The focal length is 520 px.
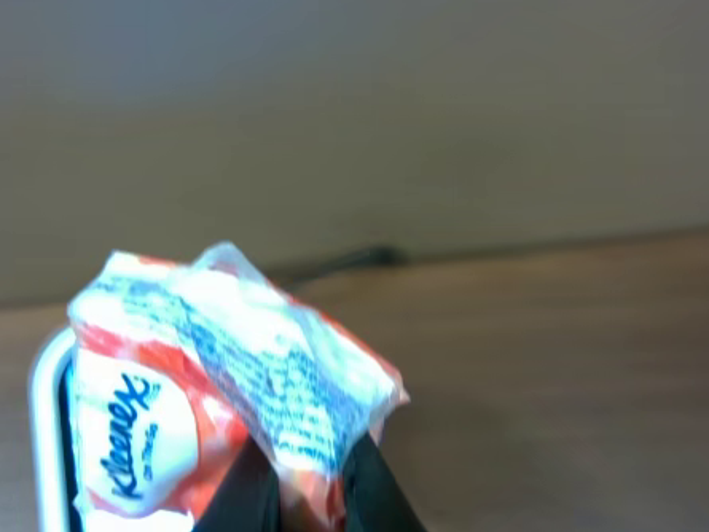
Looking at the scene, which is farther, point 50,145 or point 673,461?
point 673,461

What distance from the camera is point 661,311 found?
31.2 centimetres

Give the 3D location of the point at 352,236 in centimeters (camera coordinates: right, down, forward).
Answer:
(-0.1, -1.5, 26.9)

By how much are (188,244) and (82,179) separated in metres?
0.061

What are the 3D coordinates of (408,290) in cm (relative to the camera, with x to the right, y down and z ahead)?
(3.0, 1.4, 30.3)

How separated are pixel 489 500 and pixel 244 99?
203mm

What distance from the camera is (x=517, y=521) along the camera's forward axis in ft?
0.778

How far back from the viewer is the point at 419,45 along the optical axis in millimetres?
183

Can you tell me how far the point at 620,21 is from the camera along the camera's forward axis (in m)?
0.193

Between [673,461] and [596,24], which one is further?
[673,461]

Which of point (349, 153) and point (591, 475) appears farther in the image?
point (591, 475)

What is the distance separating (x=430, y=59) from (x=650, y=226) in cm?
20.4

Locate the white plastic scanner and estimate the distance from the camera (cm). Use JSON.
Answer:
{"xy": [50, 434], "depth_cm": 16.1}

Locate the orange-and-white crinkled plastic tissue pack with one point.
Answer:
[233,394]

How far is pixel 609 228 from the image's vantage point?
0.312 meters

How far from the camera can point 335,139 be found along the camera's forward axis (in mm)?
211

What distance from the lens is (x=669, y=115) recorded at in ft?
0.793

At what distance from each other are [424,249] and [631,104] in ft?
0.389

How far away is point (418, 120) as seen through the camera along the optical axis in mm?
212
